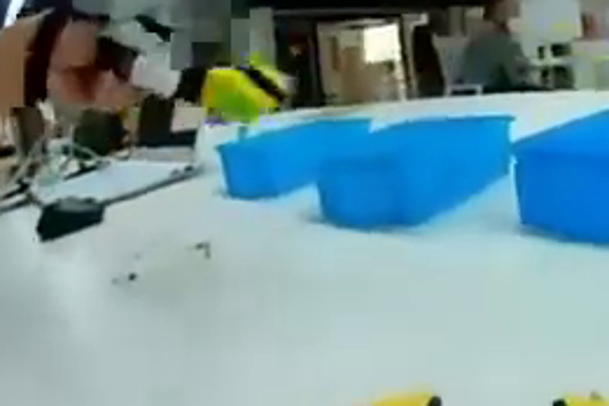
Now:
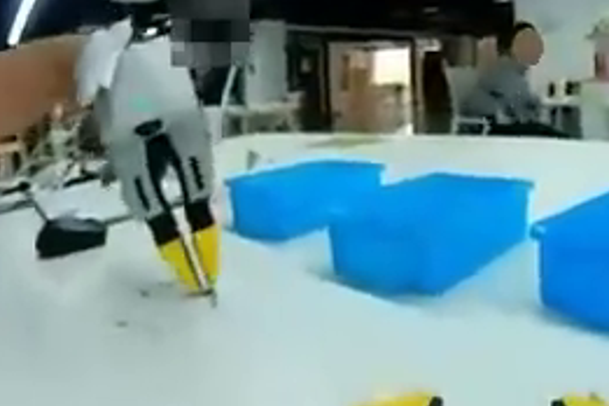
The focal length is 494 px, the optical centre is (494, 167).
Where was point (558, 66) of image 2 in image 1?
[546, 28]
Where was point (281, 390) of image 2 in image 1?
[268, 319]
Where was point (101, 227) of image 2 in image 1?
[99, 207]
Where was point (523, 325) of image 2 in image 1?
[504, 244]
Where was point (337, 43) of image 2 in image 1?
[324, 24]
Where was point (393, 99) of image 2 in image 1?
[386, 76]
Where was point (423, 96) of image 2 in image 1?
[415, 70]
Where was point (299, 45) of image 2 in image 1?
[288, 30]
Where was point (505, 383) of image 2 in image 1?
[485, 294]
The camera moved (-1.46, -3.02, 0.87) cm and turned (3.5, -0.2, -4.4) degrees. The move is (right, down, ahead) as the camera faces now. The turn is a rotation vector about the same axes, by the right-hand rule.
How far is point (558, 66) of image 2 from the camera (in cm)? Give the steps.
In image 1: (546, 28)
Lens distortion: small
With the camera's turn undone = (546, 28) rotated by (-3.5, 0.2, 4.4) degrees = (556, 64)
Shift in x = 556 - 558 = -2 px, too small to triangulate
Depth ≈ 448.8 cm
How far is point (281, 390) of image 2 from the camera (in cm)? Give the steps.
In image 1: (268, 319)
Lens distortion: too large to triangulate
Depth ≈ 21.8 cm
